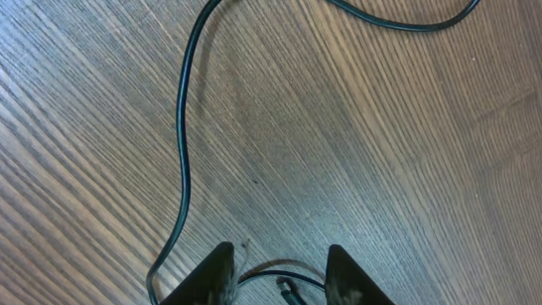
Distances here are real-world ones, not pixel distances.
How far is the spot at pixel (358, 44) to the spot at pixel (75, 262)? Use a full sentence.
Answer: The spot at pixel (358, 44) and the spot at pixel (75, 262) sit about 0.191 meters from each other.
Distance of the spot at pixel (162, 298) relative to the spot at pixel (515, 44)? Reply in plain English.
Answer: Straight-line distance, the spot at pixel (515, 44) to the spot at pixel (162, 298): 0.250 meters.
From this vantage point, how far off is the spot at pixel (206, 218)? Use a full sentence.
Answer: The distance from the camera to the spot at pixel (206, 218) is 0.181 meters.
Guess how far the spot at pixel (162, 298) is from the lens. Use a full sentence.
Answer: The camera is separated from the spot at pixel (162, 298) by 0.199 meters.
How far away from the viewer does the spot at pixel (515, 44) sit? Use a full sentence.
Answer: The z-distance from the camera to the spot at pixel (515, 44) is 0.166 meters.
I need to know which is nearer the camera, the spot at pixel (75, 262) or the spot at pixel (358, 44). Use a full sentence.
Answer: Of the spot at pixel (75, 262) and the spot at pixel (358, 44), the camera is closer to the spot at pixel (358, 44).
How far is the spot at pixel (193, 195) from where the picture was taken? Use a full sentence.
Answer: The range from the camera to the spot at pixel (193, 195) is 0.175 meters.
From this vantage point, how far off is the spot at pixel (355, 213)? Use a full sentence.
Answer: The picture puts the spot at pixel (355, 213) at a depth of 0.194 meters.
